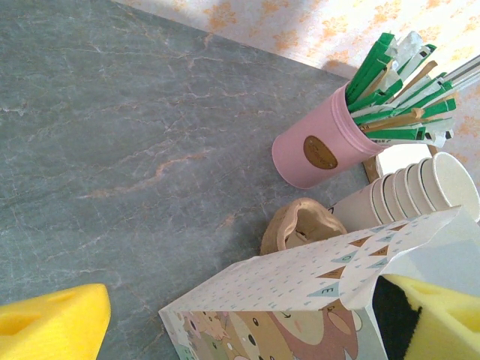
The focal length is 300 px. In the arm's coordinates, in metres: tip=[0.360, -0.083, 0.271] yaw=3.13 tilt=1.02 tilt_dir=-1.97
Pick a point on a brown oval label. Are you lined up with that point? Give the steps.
Brown oval label: at (319, 154)
Where the gripper would land if lowered straight down: (108, 313)
Offset right in the image ≈ 0.225 m
Offset up in the image ≈ 0.204 m
Image right, in the arm's axes = (cos(yaw), sin(yaw)) = (cos(3.13), sin(3.13)) = (-1.000, 0.012)
Image up, in the arm's axes = (-sin(yaw), cos(yaw)) = (-0.012, -1.000)
Move = offset right × image right + offset up × image up = 0.225 × (-1.000, 0.012) + 0.204 × (-0.012, -1.000) = (-0.227, -0.201) m
New position = tip + move = (0.360, -0.083) + (-0.227, -0.201) = (0.133, -0.284) m
Distance to move = √((-0.227)² + (-0.201)²) = 0.303 m
Lined up (within 0.02 m)? 0.303 ≥ 0.02, so no
